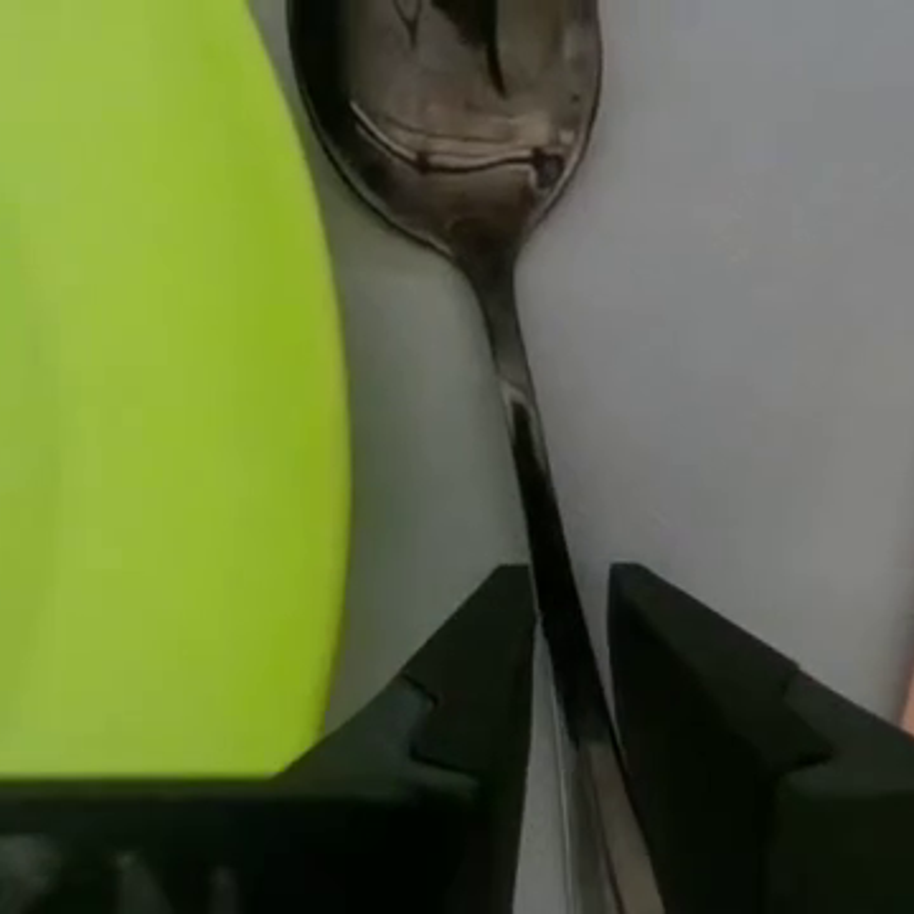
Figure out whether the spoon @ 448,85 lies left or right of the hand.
Left

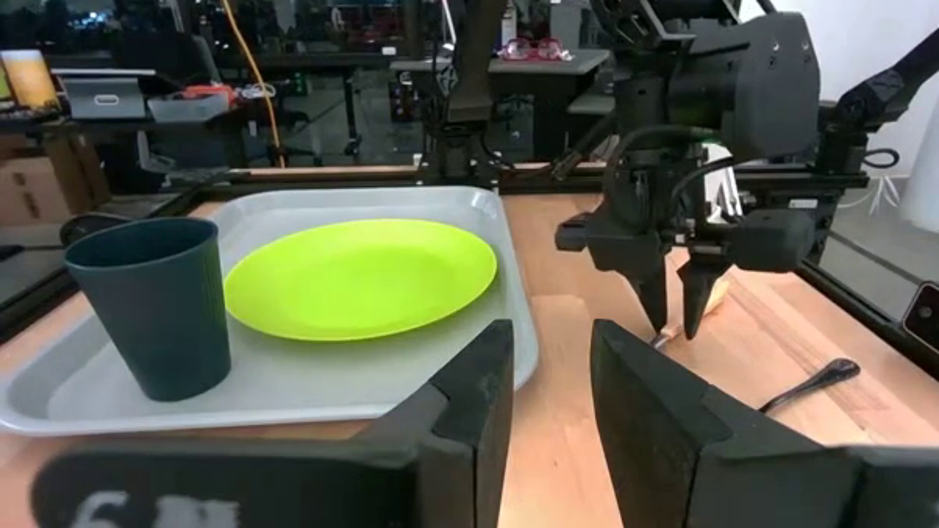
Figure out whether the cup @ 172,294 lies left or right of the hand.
Left

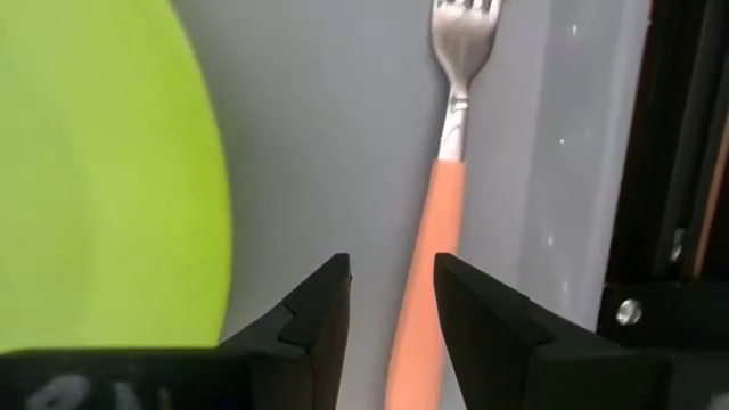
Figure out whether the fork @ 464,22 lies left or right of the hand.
Right

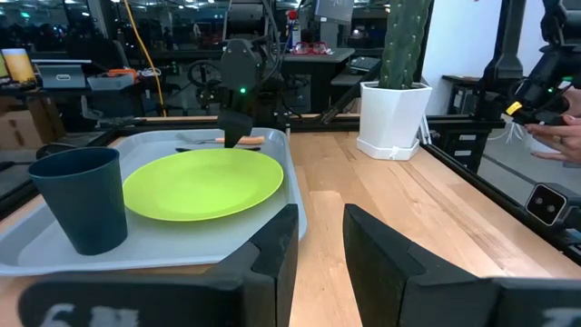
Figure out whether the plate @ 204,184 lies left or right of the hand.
Left

